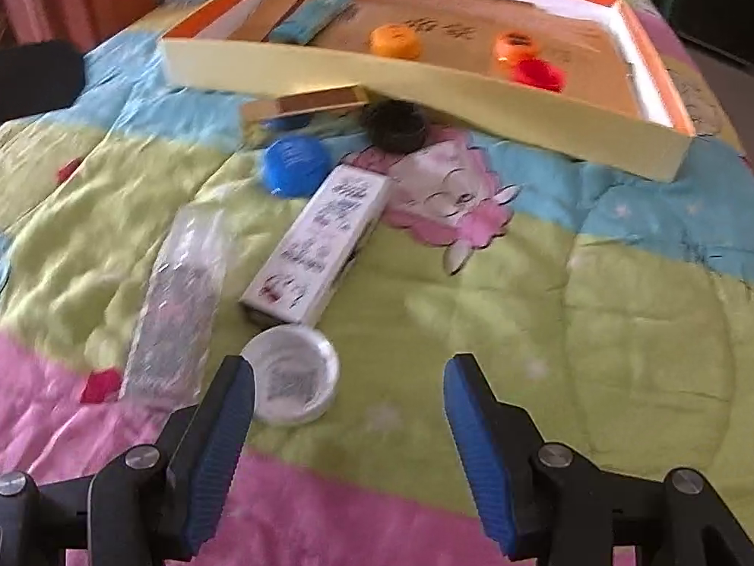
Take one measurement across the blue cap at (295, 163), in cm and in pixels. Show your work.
Physical span ≈ 3.1 cm
Opposite edges: (272, 193), (315, 138)
Span in pixels = √((315 − 272)² + (193 − 138)²) = 70 px
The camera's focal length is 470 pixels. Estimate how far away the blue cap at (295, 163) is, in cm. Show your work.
Distance from the camera = focal length × physical span / span in pixels = 470 × 3.1 / 70 = 20.8 cm
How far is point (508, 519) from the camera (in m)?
0.065
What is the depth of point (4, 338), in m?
0.148
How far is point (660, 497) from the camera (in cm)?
6.3
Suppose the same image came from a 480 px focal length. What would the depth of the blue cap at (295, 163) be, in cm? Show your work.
Distance from the camera = focal length × physical span / span in pixels = 480 × 3.1 / 70 = 21.3 cm
